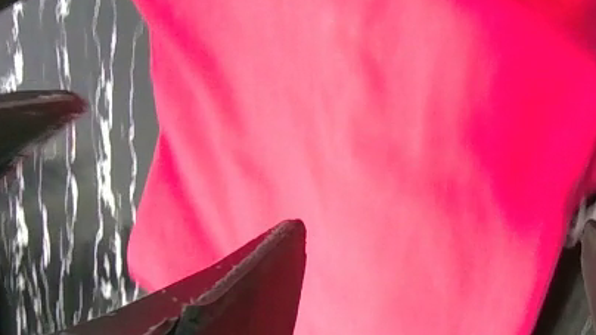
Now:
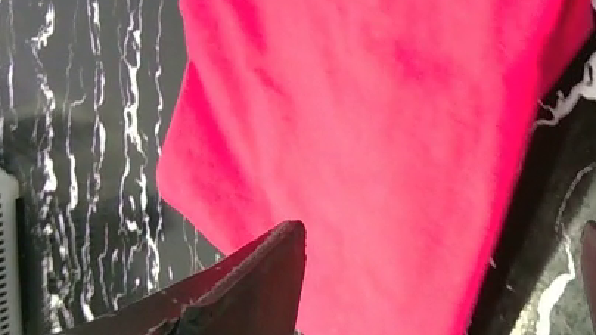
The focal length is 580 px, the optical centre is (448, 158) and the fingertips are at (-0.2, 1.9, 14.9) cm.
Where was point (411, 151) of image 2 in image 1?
[408, 276]
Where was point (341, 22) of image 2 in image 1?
[327, 119]
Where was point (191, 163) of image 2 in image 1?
[164, 245]
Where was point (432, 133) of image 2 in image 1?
[433, 260]
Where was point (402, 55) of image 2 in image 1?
[396, 166]
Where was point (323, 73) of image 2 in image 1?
[308, 171]
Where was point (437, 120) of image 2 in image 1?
[438, 245]
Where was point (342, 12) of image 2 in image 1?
[328, 108]
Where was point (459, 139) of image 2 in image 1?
[465, 271]
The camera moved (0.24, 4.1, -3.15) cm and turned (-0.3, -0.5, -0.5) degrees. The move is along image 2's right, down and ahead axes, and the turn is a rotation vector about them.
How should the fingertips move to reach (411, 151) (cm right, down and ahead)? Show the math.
Same point in image 1: (408, 276)
Lens distortion: small
With the camera's turn undone = (408, 276) rotated by (0.3, 0.5, 0.5) degrees = (412, 272)
Disparity in y = 272 - 151 = 121 px
Pixels from centre = 272 - 158 = 114 px
Depth = (focal length · move down - pixels from centre · move ahead) / disparity = (580 · 4.1 - 114 · (-3.15)) / 121 = (2378 - (-359.1)) / 121 = 2737.1 / 121 = 22.6 cm
Right of the camera = (x - centre x) · depth / focal length = (411 - 448) · 22.6 / 580 = -1.4 cm
Down from the camera = (y - centre y) · depth / focal length = (151 - 158) · 22.6 / 580 = -0.3 cm
Offset = (right, down, depth) - fingertips = (-1.4, -0.3, 22.6) - (-0.2, 1.9, 14.9) = (-1.2, -2.2, 7.7) cm
Between the fingers? no
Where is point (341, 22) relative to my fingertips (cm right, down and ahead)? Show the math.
Same point in image 1: (327, 119)
Lens distortion: small
With the camera's turn undone = (327, 119) rotated by (0.3, 0.5, 0.5) degrees = (333, 115)
Disparity in y = 115 - 22 = 93 px
Pixels from centre = 115 - 158 = -43 px
Depth = (focal length · move down - pixels from centre · move ahead) / disparity = (580 · 4.1 - (-43) · (-3.15)) / 93 = (2378 - 135.45) / 93 = 2242.55 / 93 = 24.1 cm
Right of the camera = (x - centre x) · depth / focal length = (341 - 448) · 24.1 / 580 = -4.4 cm
Down from the camera = (y - centre y) · depth / focal length = (22 - 158) · 24.1 / 580 = -5.7 cm
Offset = (right, down, depth) - fingertips = (-4.4, -5.7, 24.1) - (-0.2, 1.9, 14.9) = (-4.2, -7.6, 9.2) cm
Between the fingers? no
